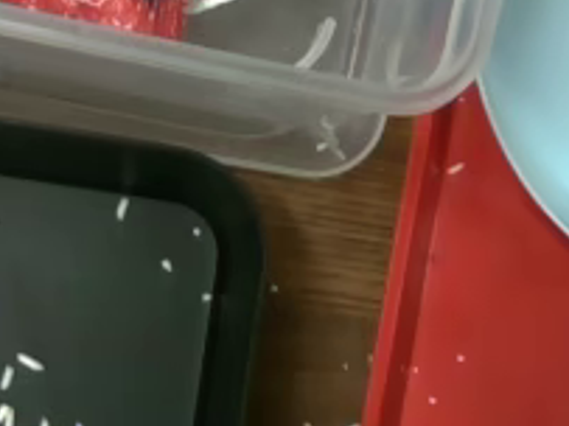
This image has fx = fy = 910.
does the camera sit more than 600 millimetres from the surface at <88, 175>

Nope.

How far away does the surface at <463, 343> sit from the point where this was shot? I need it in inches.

About 11.3 inches.

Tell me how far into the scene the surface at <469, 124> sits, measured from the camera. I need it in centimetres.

29.3 centimetres, roughly.

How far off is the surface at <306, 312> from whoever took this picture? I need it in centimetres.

The depth is 28.6 centimetres.

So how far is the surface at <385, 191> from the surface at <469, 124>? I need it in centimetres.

Approximately 3.5 centimetres.

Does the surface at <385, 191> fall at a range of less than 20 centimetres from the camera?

Nope.

